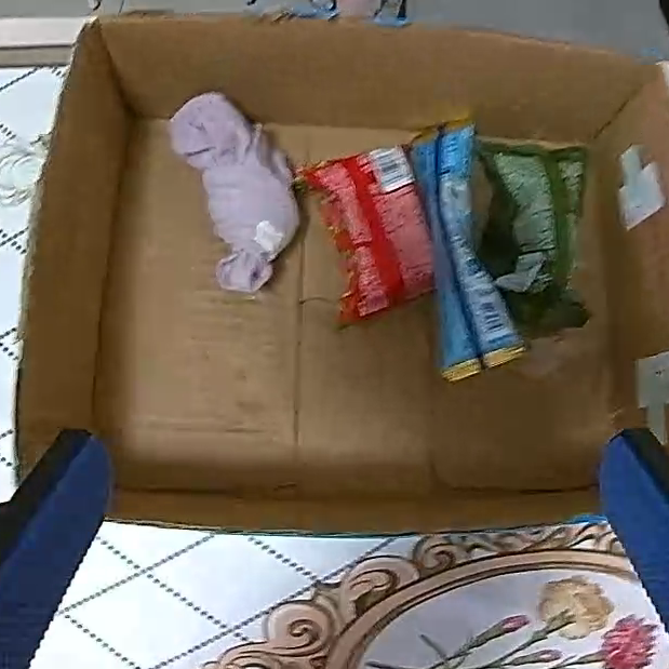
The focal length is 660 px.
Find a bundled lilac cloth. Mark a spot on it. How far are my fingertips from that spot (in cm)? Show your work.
Where the fingertips would meet: at (351, 419), depth ≈ 13.1 cm
Bundled lilac cloth: at (238, 186), depth ≈ 37.4 cm
Forward = object depth − fingertip depth = 37.4 − 13.1 = 24.3 cm
Right of the fingertips ≈ -6.5 cm
Down from the fingertips ≈ -7.0 cm
Total distance = √(forward² + right² + down²) = √(24.3² + (-6.5)² + (-7.0)²) = 26.1 cm
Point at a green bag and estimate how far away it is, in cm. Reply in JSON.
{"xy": [531, 224], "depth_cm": 38.2}
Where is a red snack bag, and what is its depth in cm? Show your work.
Position in the image: (370, 229)
Edges: (352, 156), (394, 308)
Span in pixels = √((394 − 352)² + (308 − 156)²) = 158 px
Physical span ≈ 9.6 cm
Depth = focal length × physical span ÷ span in pixels = 660 × 9.6 ÷ 158 = 40.1 cm
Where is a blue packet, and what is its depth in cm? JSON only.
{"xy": [466, 256], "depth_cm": 35.7}
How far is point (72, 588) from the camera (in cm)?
34.3
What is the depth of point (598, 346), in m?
0.410
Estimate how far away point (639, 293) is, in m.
0.384
